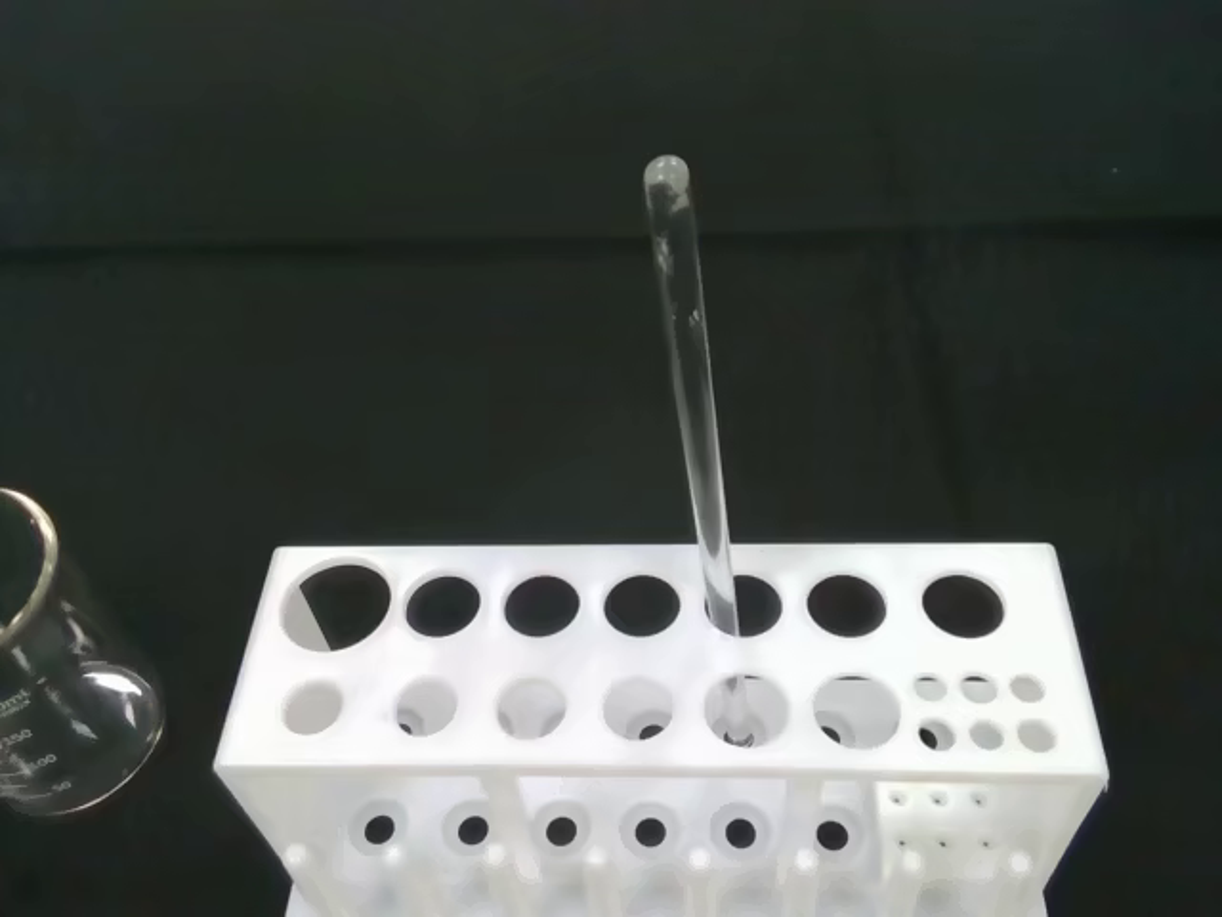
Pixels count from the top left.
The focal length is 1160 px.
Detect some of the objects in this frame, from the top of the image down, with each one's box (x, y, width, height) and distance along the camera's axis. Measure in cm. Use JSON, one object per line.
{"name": "glass stirring rod", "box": [643, 157, 111, 590], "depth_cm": 19.9}
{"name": "glass beaker", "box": [0, 489, 164, 327], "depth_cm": 36.8}
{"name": "white test tube rack", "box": [216, 544, 891, 373], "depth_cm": 30.5}

